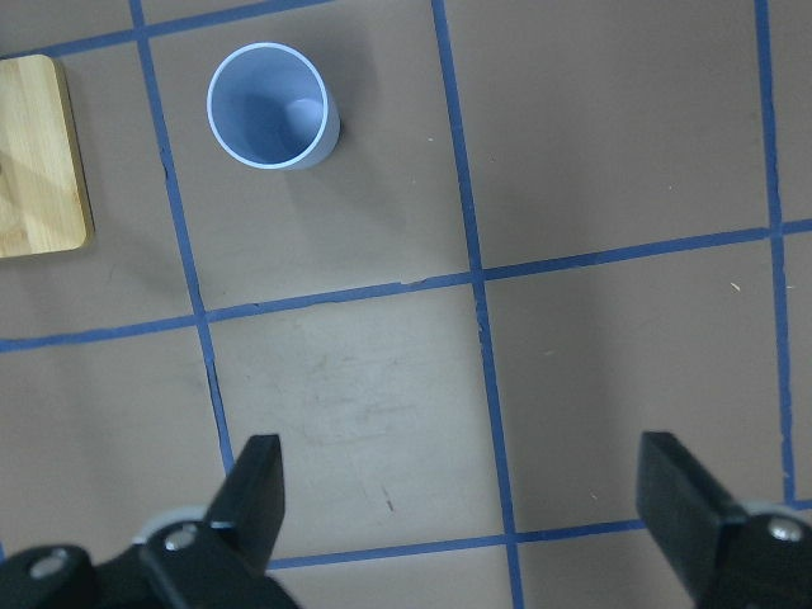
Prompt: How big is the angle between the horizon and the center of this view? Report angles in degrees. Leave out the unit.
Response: 81

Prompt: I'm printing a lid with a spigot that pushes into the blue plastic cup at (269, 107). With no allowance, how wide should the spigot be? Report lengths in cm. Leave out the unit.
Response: 7.3

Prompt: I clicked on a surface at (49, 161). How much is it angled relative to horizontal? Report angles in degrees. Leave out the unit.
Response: 2

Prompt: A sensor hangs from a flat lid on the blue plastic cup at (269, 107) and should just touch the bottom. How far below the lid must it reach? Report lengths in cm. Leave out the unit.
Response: 10.0

